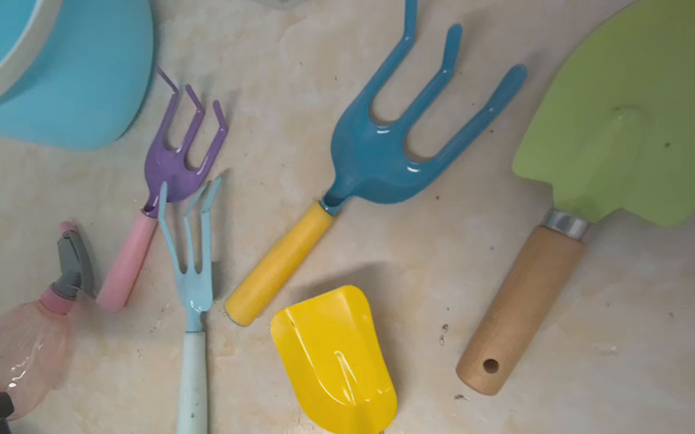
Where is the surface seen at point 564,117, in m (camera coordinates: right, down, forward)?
(0.099, -0.041, 0.200)

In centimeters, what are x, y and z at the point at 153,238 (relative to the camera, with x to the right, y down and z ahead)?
(-18.3, 1.9, 33.4)

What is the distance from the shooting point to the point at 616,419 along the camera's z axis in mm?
182

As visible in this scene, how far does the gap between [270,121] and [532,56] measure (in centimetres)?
16.3

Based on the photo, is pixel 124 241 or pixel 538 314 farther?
pixel 124 241

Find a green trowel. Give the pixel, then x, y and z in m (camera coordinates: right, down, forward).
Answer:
[640, 111], at (0.122, -0.039, 0.187)

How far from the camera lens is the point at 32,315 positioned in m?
0.342

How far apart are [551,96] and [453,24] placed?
67mm

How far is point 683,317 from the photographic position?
0.587 feet

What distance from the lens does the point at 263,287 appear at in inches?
9.87

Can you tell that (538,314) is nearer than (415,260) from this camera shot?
Yes

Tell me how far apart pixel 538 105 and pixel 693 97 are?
0.180ft

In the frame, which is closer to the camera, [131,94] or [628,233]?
[628,233]

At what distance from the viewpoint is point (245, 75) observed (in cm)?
29.9

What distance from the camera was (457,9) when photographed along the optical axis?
0.235m

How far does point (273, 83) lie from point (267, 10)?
5.1 cm

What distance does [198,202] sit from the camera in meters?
0.309

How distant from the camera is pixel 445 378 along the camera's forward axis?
214 mm
